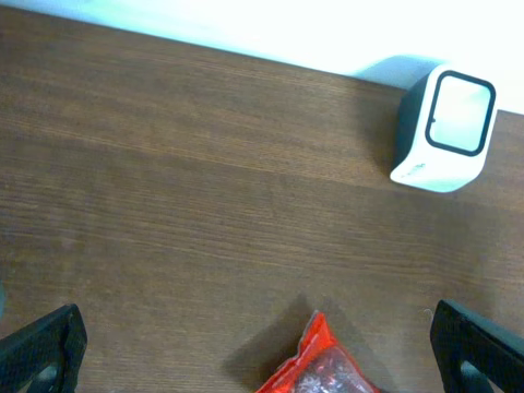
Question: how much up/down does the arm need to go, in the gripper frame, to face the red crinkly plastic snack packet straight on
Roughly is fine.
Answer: Down 218 millimetres

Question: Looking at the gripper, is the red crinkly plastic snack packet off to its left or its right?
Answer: Right

